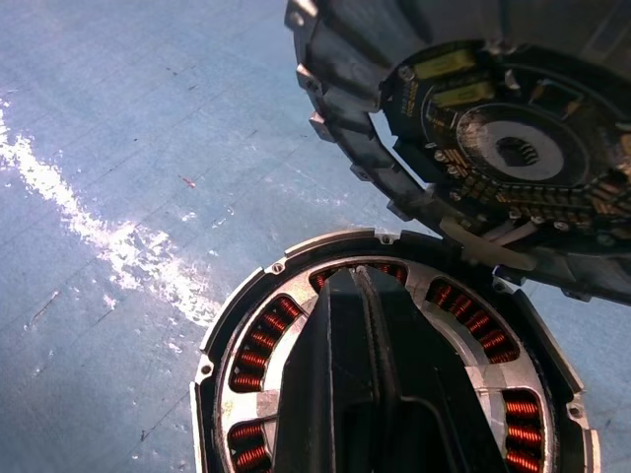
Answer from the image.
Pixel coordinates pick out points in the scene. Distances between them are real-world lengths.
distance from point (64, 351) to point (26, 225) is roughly 7.0 centimeters
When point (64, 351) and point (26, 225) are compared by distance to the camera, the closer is point (64, 351).
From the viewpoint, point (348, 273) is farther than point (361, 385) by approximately 3.6 centimeters.
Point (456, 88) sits 6.4 centimeters from the camera.
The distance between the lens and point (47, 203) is 18.0 centimeters.
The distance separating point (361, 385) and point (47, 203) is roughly 18.1 centimeters.
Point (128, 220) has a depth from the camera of 17.1 centimeters.
